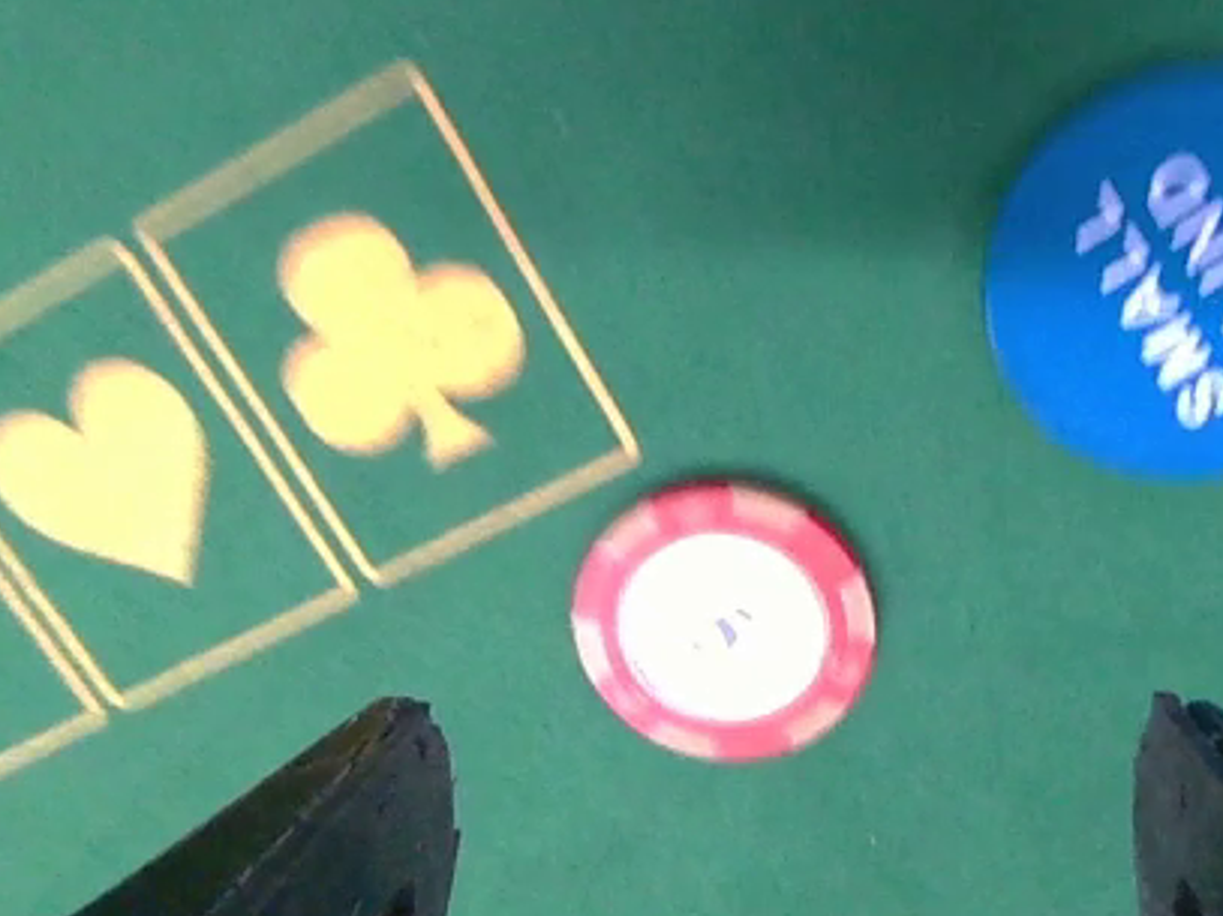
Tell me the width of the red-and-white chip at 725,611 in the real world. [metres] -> 0.040
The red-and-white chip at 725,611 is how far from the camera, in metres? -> 0.155
